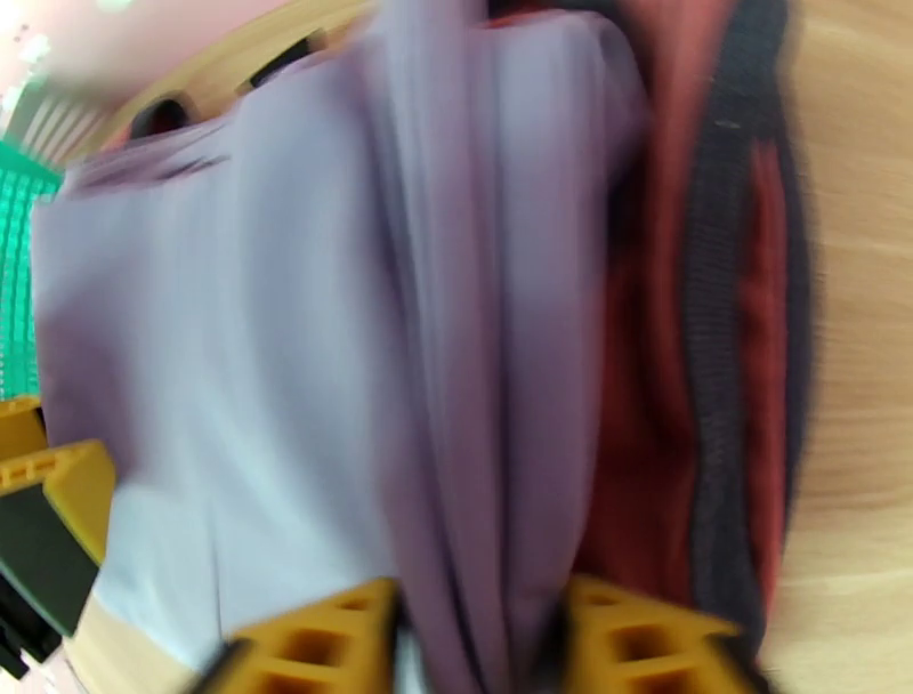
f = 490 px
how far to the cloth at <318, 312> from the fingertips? 6.4 centimetres
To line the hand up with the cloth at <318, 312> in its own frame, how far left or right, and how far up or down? 2.8 centimetres left and 5.6 centimetres up
